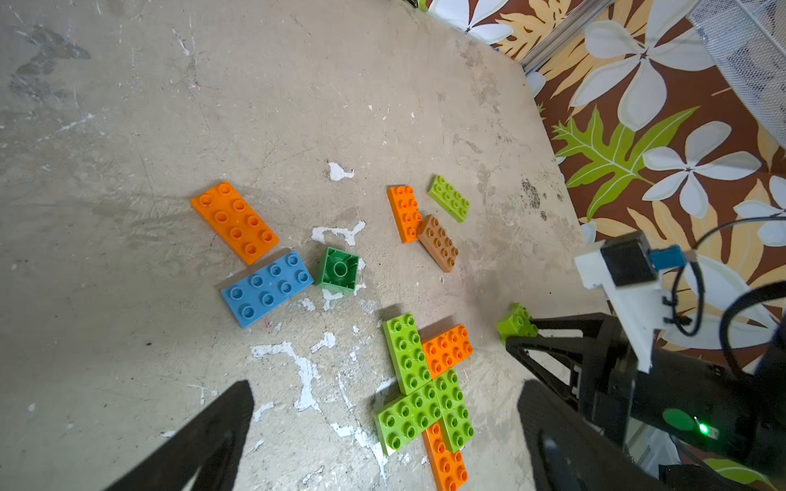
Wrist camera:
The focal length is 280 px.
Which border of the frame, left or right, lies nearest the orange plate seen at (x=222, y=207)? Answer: left
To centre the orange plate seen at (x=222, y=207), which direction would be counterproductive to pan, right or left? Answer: right
